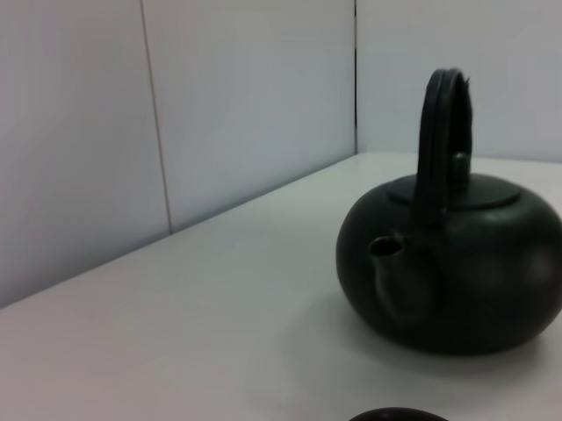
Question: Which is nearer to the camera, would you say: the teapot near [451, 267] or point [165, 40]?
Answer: the teapot near [451, 267]

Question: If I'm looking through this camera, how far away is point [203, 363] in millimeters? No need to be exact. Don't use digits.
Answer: three hundred fourteen millimetres

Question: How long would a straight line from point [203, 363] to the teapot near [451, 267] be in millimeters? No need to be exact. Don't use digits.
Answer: one hundred fifty-one millimetres

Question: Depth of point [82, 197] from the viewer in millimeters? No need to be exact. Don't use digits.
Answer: four hundred seventy-four millimetres

